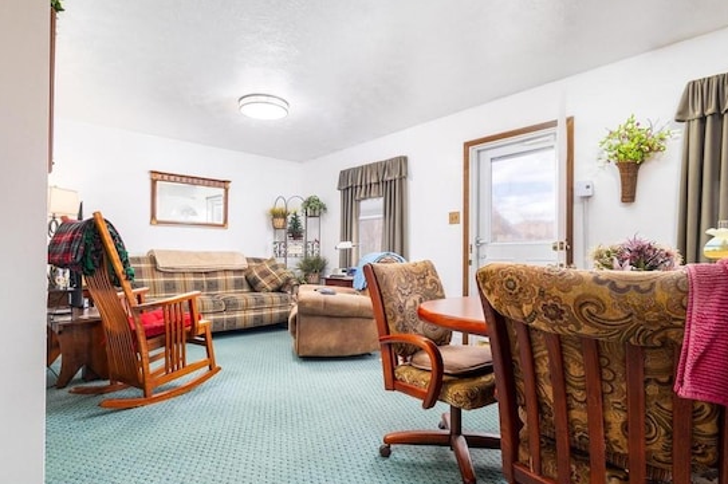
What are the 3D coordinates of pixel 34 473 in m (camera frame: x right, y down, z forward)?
(-0.93, 0.66, 1.07)

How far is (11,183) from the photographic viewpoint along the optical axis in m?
1.05

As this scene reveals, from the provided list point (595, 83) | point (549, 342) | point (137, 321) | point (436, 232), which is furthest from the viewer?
point (436, 232)

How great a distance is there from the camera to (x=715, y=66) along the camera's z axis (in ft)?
8.83

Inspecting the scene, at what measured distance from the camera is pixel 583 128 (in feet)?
10.8

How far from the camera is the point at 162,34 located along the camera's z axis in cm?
261

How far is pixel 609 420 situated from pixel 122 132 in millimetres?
5289

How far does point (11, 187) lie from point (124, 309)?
129cm

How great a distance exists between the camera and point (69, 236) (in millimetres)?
2159

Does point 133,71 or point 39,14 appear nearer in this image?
point 39,14

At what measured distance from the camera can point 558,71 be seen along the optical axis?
328cm

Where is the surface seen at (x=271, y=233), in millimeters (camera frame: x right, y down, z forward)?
(-1372, -113, 5822)

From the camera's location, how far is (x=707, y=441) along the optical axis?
2.53ft

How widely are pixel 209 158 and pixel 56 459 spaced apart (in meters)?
4.28

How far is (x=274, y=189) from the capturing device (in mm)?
5903

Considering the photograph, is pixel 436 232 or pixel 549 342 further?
pixel 436 232

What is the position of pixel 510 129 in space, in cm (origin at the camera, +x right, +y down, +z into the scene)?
(135, -104, 376)

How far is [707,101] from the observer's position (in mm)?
2656

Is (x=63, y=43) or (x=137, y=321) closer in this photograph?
(x=137, y=321)

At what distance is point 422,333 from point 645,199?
2175mm

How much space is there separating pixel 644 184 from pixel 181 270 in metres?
4.47

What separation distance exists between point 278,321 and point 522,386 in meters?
3.87

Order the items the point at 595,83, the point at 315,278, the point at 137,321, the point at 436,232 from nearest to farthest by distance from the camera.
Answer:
the point at 137,321, the point at 595,83, the point at 436,232, the point at 315,278
